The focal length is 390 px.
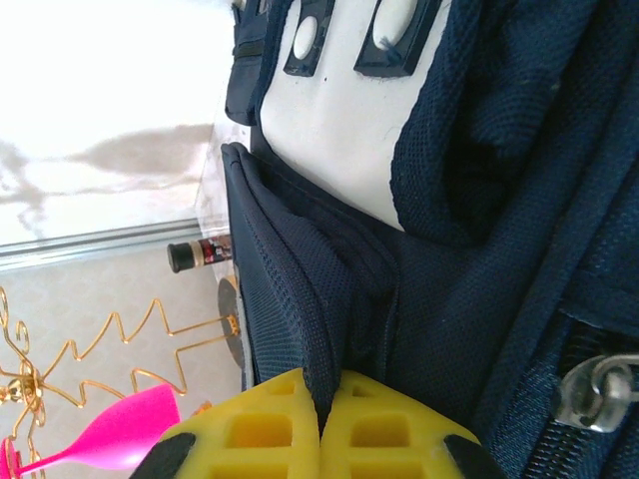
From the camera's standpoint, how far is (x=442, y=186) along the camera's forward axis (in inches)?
3.17

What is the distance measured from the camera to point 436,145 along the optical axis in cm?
7.8

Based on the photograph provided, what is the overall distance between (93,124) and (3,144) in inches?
4.17

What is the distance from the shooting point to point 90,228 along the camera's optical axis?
2.403 ft

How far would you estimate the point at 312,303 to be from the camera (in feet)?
0.27

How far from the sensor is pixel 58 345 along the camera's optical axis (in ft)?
2.19

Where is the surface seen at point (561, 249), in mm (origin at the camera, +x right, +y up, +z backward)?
(44, -1, -71)

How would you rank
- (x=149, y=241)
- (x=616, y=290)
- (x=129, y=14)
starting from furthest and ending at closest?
(x=149, y=241) > (x=129, y=14) > (x=616, y=290)

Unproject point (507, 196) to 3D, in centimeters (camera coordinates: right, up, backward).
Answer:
(3.8, 1.0, -8.0)

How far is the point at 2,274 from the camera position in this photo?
68.7 centimetres

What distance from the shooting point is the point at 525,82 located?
7.0 cm

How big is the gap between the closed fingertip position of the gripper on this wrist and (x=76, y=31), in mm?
470

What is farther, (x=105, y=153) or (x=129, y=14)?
(x=105, y=153)

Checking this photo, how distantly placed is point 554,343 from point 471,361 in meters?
0.02

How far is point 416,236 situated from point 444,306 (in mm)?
17

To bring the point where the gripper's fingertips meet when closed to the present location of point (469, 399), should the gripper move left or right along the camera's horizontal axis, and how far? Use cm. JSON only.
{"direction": "right", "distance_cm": 3.0}

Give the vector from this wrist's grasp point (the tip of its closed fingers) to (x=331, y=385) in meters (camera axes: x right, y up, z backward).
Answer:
(0.002, 0.008, 0.016)

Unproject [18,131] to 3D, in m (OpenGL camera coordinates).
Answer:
(-0.371, 0.138, -0.480)

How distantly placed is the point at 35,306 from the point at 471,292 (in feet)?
2.65

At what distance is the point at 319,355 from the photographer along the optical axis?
0.08 metres

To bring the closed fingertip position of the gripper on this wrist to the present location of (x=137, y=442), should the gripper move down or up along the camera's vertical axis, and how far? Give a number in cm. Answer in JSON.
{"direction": "down", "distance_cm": 18.9}

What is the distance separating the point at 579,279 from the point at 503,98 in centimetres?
3.6

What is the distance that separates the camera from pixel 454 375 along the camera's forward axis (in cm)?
8.1

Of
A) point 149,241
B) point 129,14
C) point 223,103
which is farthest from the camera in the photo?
point 149,241

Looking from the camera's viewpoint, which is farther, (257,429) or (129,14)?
(129,14)

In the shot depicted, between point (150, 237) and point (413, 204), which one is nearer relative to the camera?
point (413, 204)

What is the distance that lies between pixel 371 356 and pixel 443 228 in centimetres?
3.4
